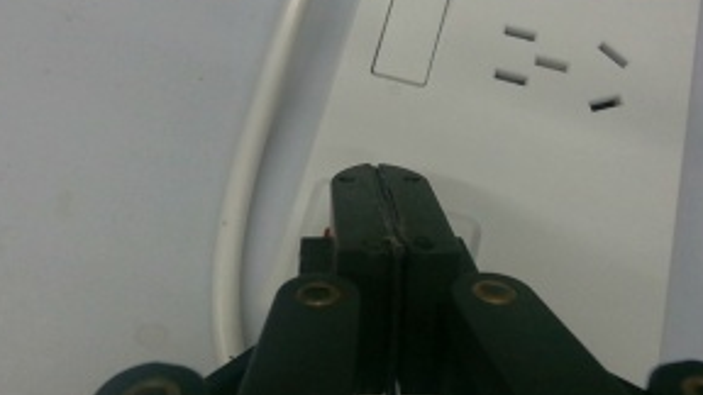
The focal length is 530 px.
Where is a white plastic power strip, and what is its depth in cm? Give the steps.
Location: (513, 74)
Endpoints: (346, 51), (682, 135)
Apparent size = √((682 - 346)² + (135 - 51)²) = 346 px
True size ≈ 8.3 cm
Distance from the camera = focal length × true size / apparent size = 530 × 8.3 / 346 = 12.7 cm
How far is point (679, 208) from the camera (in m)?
0.145
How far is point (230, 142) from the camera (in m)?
0.153
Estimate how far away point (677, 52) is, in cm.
13.2
